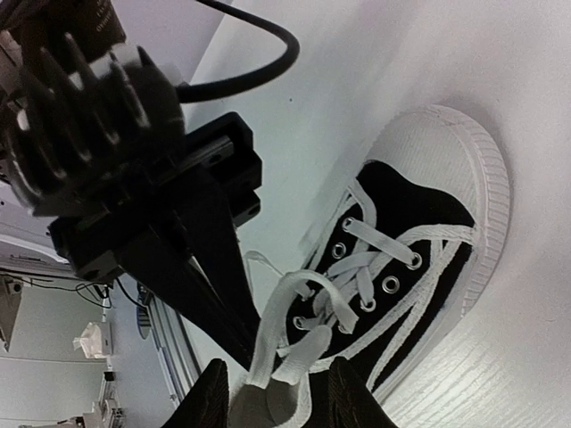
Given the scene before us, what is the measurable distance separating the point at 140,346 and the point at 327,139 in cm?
53.2

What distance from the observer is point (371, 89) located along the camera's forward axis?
0.22 m

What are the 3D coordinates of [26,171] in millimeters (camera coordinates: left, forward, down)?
(41, 38, -7)

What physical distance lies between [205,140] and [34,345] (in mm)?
1900

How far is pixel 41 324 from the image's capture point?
123.7cm

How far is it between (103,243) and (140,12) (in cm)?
54.0

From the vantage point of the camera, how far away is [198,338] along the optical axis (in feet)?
1.22

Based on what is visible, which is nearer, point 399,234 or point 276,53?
point 399,234

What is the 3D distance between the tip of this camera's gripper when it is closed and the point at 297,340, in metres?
0.06

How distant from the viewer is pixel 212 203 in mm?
116

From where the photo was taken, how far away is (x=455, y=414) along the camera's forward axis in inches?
5.31

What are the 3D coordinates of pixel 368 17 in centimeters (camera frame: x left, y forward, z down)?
(-8.2, 23.3, -18.0)

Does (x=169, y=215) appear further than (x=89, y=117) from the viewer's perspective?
Yes

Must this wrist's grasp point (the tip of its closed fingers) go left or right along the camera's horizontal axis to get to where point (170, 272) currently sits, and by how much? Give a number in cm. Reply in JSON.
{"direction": "left", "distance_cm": 4.4}

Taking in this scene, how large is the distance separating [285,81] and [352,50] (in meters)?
0.09

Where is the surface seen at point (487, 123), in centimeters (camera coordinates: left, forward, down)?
(-12.6, 15.1, -5.5)

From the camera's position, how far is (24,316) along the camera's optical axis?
46.03 inches

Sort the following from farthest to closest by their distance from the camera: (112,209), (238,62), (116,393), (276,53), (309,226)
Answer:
(116,393)
(238,62)
(276,53)
(309,226)
(112,209)

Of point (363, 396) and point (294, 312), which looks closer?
point (363, 396)

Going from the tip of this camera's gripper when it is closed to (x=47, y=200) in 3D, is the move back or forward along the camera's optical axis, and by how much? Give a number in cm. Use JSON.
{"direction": "back", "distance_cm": 4.9}

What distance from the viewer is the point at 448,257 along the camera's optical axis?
0.414 ft

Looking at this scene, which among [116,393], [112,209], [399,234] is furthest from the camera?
[116,393]

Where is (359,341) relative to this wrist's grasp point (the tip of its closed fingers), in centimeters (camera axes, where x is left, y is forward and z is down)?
(-3.6, 4.0, 0.9)

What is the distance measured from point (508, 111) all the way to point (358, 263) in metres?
0.13

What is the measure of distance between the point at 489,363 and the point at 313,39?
1.050 ft

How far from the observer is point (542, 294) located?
0.12 meters

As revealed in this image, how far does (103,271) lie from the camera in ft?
0.38
